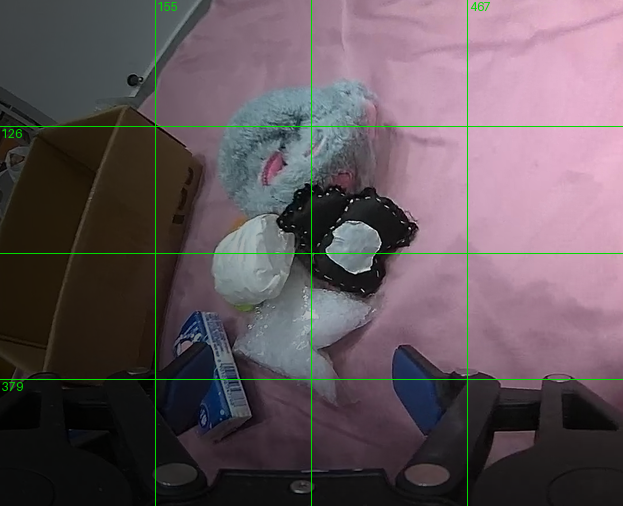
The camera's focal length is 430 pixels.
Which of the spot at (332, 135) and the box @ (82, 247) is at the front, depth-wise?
The spot at (332, 135)
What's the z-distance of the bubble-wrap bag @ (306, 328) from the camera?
~217 mm
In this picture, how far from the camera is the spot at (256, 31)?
~377 mm
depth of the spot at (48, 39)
~992 mm
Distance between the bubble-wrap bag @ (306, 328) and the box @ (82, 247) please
~151 mm
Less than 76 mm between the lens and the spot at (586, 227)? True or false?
False
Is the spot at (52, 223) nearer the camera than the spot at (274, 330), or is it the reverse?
The spot at (274, 330)
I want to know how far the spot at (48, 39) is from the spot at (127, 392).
~1353 mm
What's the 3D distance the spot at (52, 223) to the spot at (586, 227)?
~422 mm
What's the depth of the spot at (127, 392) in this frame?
~82 mm
